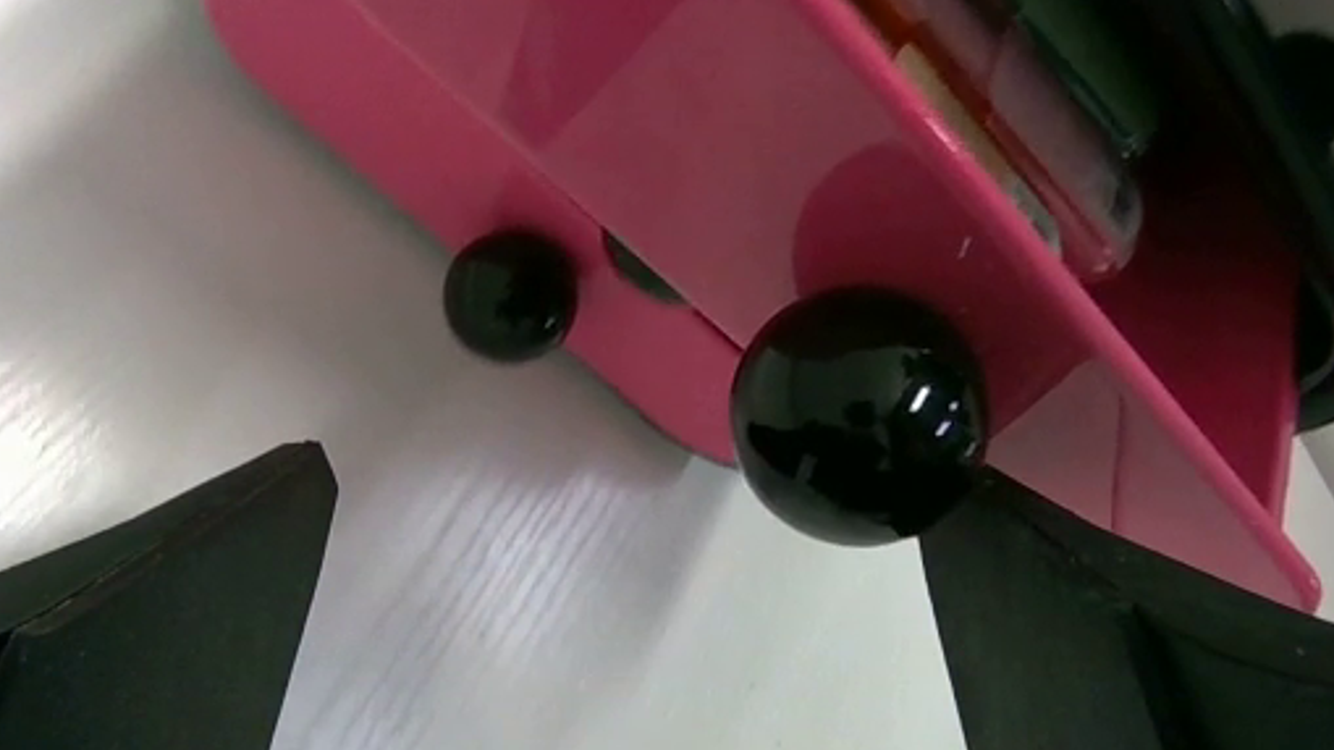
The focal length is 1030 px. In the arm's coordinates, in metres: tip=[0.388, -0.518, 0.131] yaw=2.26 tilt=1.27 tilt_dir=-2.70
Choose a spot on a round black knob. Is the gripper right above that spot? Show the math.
Round black knob: at (855, 392)
Where the gripper would land: (613, 470)
Error right in the image ≈ -0.006 m (as if seen from straight overhead; perspective puts the point's pixel right of the landing spot)
Error up in the image ≈ 0.000 m
Image right, in the arm's axes = (cos(yaw), sin(yaw)) = (cos(2.26), sin(2.26)) = (-0.636, 0.772)
Image up, in the arm's axes = (-sin(yaw), cos(yaw)) = (-0.772, -0.636)
Move = error right * image right + error up * image up = -0.006 * (-0.636, 0.772) + 0.000 * (-0.772, -0.636) = (0.004, -0.005) m
New position = tip + move = (0.388, -0.518) + (0.004, -0.005) = (0.392, -0.523) m
Length of the move = sqrt(0.004^2 + (-0.005)^2) = 0.006 m
Lined up (within 0.02 m)? 0.006 < 0.02, so yes
